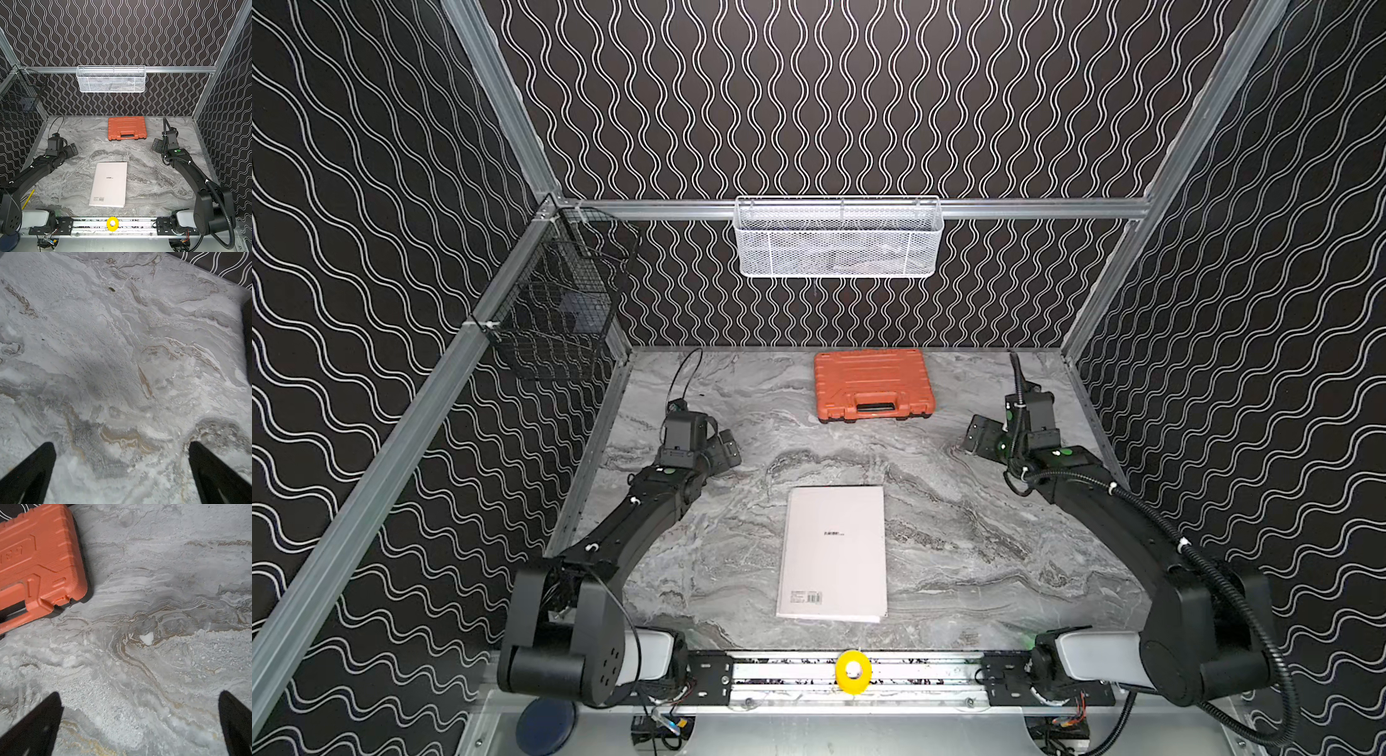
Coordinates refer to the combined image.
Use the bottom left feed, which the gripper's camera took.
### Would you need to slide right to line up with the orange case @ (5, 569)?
No

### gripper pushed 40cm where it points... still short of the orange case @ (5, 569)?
No

